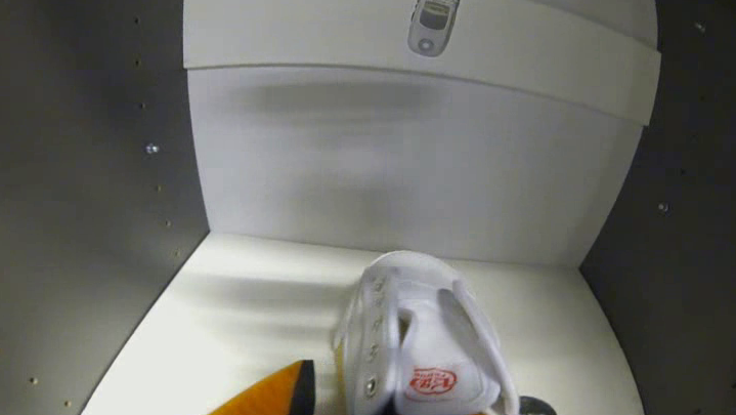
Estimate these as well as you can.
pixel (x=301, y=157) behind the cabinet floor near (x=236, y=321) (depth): 4cm
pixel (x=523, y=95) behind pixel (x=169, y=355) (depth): 4cm
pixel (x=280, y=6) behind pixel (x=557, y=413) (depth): 3cm
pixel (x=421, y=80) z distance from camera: 19cm
